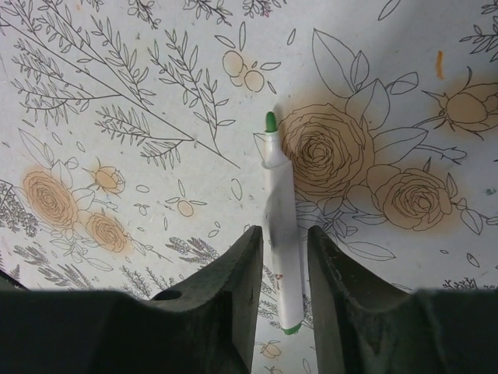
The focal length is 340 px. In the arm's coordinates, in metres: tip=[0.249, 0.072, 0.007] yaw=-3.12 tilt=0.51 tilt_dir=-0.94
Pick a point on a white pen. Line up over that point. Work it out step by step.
White pen: at (279, 225)
Spot straight below the gripper: (284, 232)
Offset right in the picture ≈ -0.001 m
Offset up in the picture ≈ 0.005 m
Picture right, in the arm's axes = (cos(yaw), sin(yaw)) = (cos(-3.12), sin(-3.12)) = (-1.000, -0.022)
Picture up, in the arm's axes = (-sin(yaw), cos(yaw)) = (0.022, -1.000)
Move = offset right · picture right + offset up · picture up = -0.001 · (-1.000, -0.022) + 0.005 · (0.022, -1.000) = (0.001, -0.005) m
New position = tip + move = (0.249, 0.072) + (0.001, -0.005) = (0.250, 0.067) m
Length of the move = √(0.001² + (-0.005)²) = 0.005 m
Lined up to begin with (within 0.02 m)? 0.005 < 0.02, so yes
